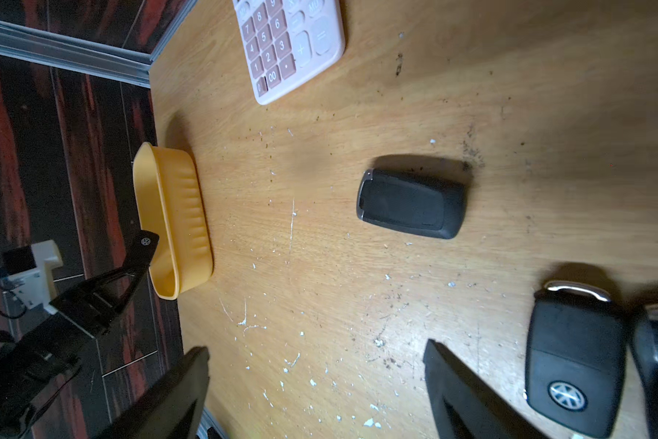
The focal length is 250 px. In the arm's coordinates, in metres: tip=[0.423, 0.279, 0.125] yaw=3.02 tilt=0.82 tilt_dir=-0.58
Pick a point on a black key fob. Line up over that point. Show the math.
Black key fob: at (410, 203)
Going straight down, the gripper lands at: (423, 276)
Error right in the image ≈ -0.005 m
Error up in the image ≈ 0.051 m
Image right, in the arm's axes = (cos(yaw), sin(yaw)) = (cos(3.02), sin(3.02)) = (-0.993, 0.121)
Image up, in the arm's axes = (-sin(yaw), cos(yaw)) = (-0.121, -0.993)
Move = error right * image right + error up * image up = -0.005 * (-0.993, 0.121) + 0.051 * (-0.121, -0.993) = (-0.001, -0.051) m
Goal = tip + move = (0.423, 0.279) + (-0.001, -0.051) = (0.422, 0.228) m
Length of the move = sqrt((-0.001)^2 + (-0.051)^2) = 0.051 m
Lined up before moving (within 0.02 m)? 0.051 >= 0.02, so no
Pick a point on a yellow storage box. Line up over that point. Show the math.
Yellow storage box: at (168, 196)
Going straight down, the gripper lands at: (423, 276)
Error right in the image ≈ -0.359 m
Error up in the image ≈ 0.041 m
Image right, in the arm's axes = (cos(yaw), sin(yaw)) = (cos(3.02), sin(3.02)) = (-0.993, 0.121)
Image up, in the arm's axes = (-sin(yaw), cos(yaw)) = (-0.121, -0.993)
Move = error right * image right + error up * image up = -0.359 * (-0.993, 0.121) + 0.041 * (-0.121, -0.993) = (0.352, -0.084) m
Goal = tip + move = (0.423, 0.279) + (0.352, -0.084) = (0.775, 0.195) m
Length of the move = sqrt(0.352^2 + (-0.084)^2) = 0.362 m
Lined up before moving (within 0.02 m)? 0.362 >= 0.02, so no
